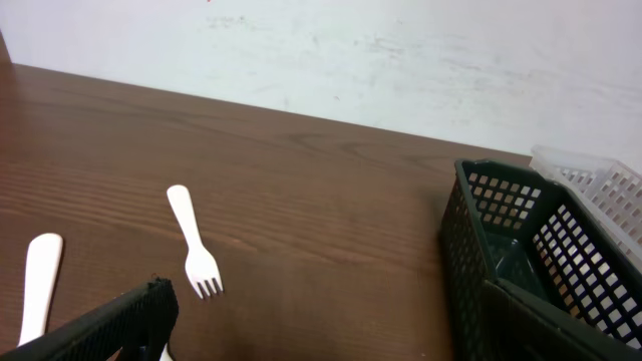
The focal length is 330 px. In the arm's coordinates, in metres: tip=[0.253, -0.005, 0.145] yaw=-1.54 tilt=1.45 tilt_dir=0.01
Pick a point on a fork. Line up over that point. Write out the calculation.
Fork: pixel (191, 241)
Spot straight below the gripper: below the image
Error right in the image ~ -0.098 m
Error up in the image ~ 0.164 m
Image right, in the arm's axes = (cos(yaw), sin(yaw)) = (cos(-1.54), sin(-1.54)) = (0.031, -1.000)
Image up, in the arm's axes = (-sin(yaw), cos(yaw)) = (1.000, 0.031)
Move = error right * image right + error up * image up = -0.098 * (0.031, -1.000) + 0.164 * (1.000, 0.031) = (0.161, 0.103) m
New position = tip + move = (0.253, -0.005) + (0.161, 0.103) = (0.414, 0.098) m
Distance to move = sqrt(0.161**2 + 0.103**2) = 0.191 m
Lined up already (within 0.02 m)? 0.191 >= 0.02, so no
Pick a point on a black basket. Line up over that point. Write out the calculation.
Black basket: pixel (461, 250)
Spot straight below the gripper: below the image
Error right in the image ~ 0.140 m
Error up in the image ~ 0.141 m
Image right, in the arm's axes = (cos(yaw), sin(yaw)) = (cos(-1.54), sin(-1.54)) = (0.031, -1.000)
Image up, in the arm's axes = (-sin(yaw), cos(yaw)) = (1.000, 0.031)
Move = error right * image right + error up * image up = 0.140 * (0.031, -1.000) + 0.141 * (1.000, 0.031) = (0.145, -0.136) m
New position = tip + move = (0.253, -0.005) + (0.145, -0.136) = (0.398, -0.141) m
Distance to move = sqrt(0.145**2 + (-0.136)**2) = 0.199 m
Lined up already (within 0.02 m)? 0.199 >= 0.02, so no
